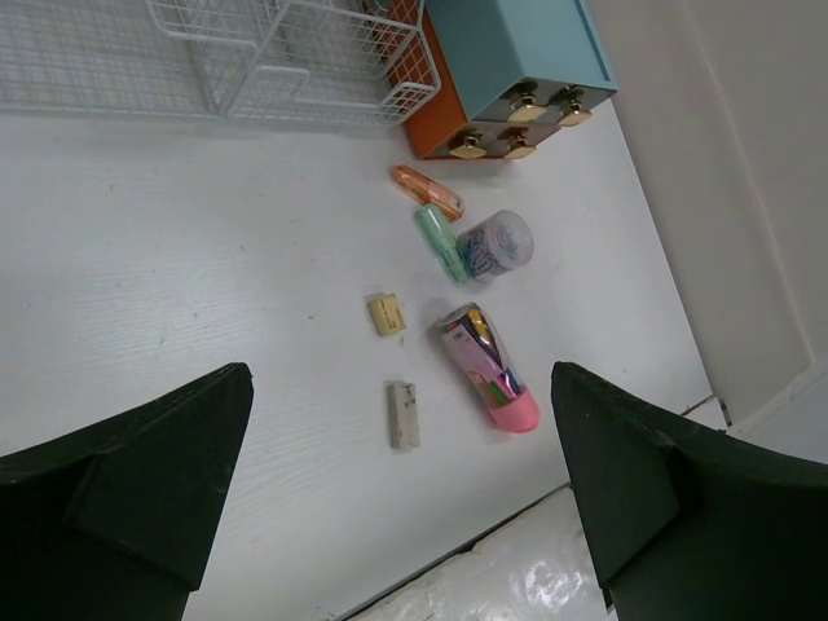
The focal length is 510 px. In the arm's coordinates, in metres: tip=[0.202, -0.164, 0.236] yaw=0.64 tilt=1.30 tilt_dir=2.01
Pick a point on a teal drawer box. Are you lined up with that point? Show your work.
Teal drawer box: at (527, 61)
Where the gripper would land if lowered straight down: (199, 444)
Offset right in the picture: about 0.178 m
Offset up in the picture: about 0.305 m
Picture right, in the arm's axes = (cos(yaw), sin(yaw)) = (cos(0.64), sin(0.64)) = (0.802, 0.597)
Picture up, in the arm's axes = (-sin(yaw), cos(yaw)) = (-0.597, 0.802)
Move = offset right * picture right + offset up * picture up = 0.178 * (0.802, 0.597) + 0.305 * (-0.597, 0.802) = (-0.039, 0.351) m
Target = tip + move = (0.202, -0.164) + (-0.039, 0.351) = (0.163, 0.187) m
Distance to move = sqrt((-0.039)^2 + 0.351^2) = 0.353 m
Lined up (within 0.02 m)? 0.353 >= 0.02, so no
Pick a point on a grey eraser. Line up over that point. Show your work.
Grey eraser: at (401, 393)
Where the gripper would land if lowered straight down: (199, 444)
Offset right in the picture: about 0.152 m
Offset up in the picture: about 0.050 m
Picture right, in the arm's axes = (cos(yaw), sin(yaw)) = (cos(0.64), sin(0.64)) = (0.802, 0.597)
Picture up, in the arm's axes = (-sin(yaw), cos(yaw)) = (-0.597, 0.802)
Move = offset right * picture right + offset up * picture up = 0.152 * (0.802, 0.597) + 0.050 * (-0.597, 0.802) = (0.092, 0.131) m
Target = tip + move = (0.202, -0.164) + (0.092, 0.131) = (0.294, -0.033) m
Distance to move = sqrt(0.092^2 + 0.131^2) = 0.160 m
Lined up before the move (within 0.02 m)? 0.160 >= 0.02, so no
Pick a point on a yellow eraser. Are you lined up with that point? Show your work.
Yellow eraser: at (386, 311)
Where the gripper would land if lowered straight down: (199, 444)
Offset right in the picture: about 0.133 m
Offset up in the picture: about 0.119 m
Picture right, in the arm's axes = (cos(yaw), sin(yaw)) = (cos(0.64), sin(0.64)) = (0.802, 0.597)
Picture up, in the arm's axes = (-sin(yaw), cos(yaw)) = (-0.597, 0.802)
Move = offset right * picture right + offset up * picture up = 0.133 * (0.802, 0.597) + 0.119 * (-0.597, 0.802) = (0.036, 0.175) m
Target = tip + move = (0.202, -0.164) + (0.036, 0.175) = (0.238, 0.011) m
Distance to move = sqrt(0.036^2 + 0.175^2) = 0.179 m
Lined up (within 0.02 m)? 0.179 >= 0.02, so no
